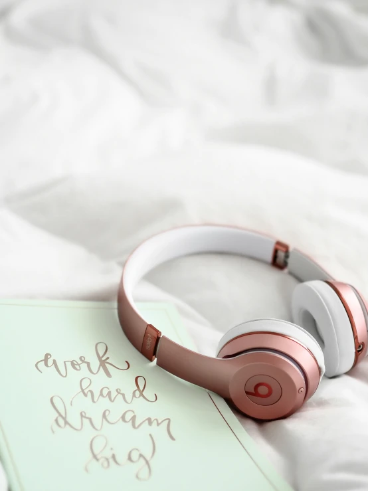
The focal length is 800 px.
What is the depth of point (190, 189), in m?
0.73
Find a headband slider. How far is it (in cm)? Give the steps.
Location: (150, 342)
Endpoints: (149, 361), (151, 324)
Span in the image = sqrt((151 - 149)^2 + (361 - 324)^2) = 37 px
Real span ≈ 2.6 cm
Depth = focal length * real span / span in the image = 800 * 2.6 / 37 = 56.2 cm
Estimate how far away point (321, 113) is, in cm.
87.9
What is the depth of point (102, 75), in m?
0.92
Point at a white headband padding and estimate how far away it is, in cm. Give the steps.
Location: (192, 246)
Endpoints: (128, 260), (273, 238)
Span in the image = sqrt((273 - 128)^2 + (260 - 238)^2) = 147 px
Real span ≈ 12.7 cm
Depth = focal length * real span / span in the image = 800 * 12.7 / 147 = 69.1 cm
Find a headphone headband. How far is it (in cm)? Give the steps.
Location: (185, 247)
Endpoints: (135, 347), (265, 235)
Span in the image = sqrt((265 - 135)^2 + (347 - 235)^2) = 172 px
Real span ≈ 14.1 cm
Depth = focal length * real span / span in the image = 800 * 14.1 / 172 = 65.6 cm
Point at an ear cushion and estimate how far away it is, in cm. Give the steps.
Location: (277, 329)
Endpoints: (228, 331), (318, 344)
Span in the image = sqrt((318 - 228)^2 + (344 - 331)^2) = 91 px
Real span ≈ 6.2 cm
Depth = focal length * real span / span in the image = 800 * 6.2 / 91 = 54.5 cm
